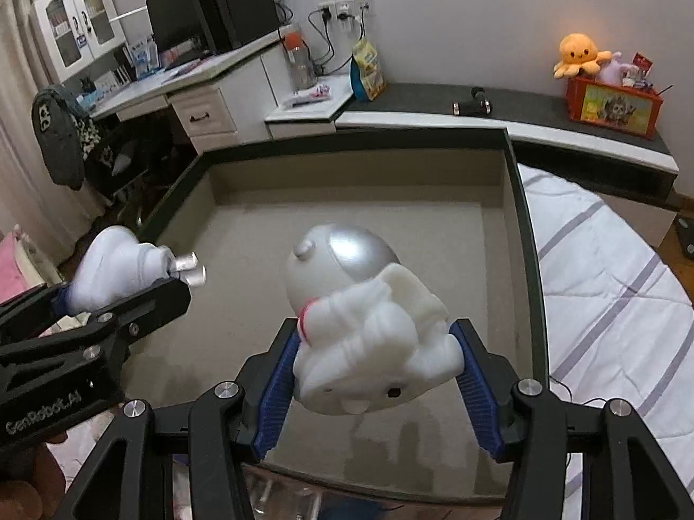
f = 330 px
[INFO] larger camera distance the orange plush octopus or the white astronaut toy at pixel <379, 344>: the orange plush octopus
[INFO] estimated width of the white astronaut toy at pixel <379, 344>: 4.3cm
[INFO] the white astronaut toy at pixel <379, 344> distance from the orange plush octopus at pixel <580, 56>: 110.3cm
